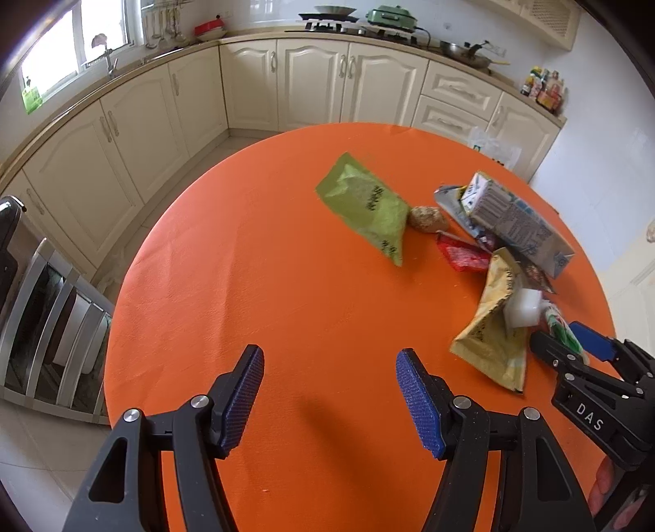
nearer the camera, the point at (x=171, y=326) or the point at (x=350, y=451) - the point at (x=350, y=451)
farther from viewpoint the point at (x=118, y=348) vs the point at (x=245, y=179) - the point at (x=245, y=179)
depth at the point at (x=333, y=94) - 114.2 cm
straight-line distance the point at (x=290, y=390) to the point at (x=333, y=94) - 149.8 cm
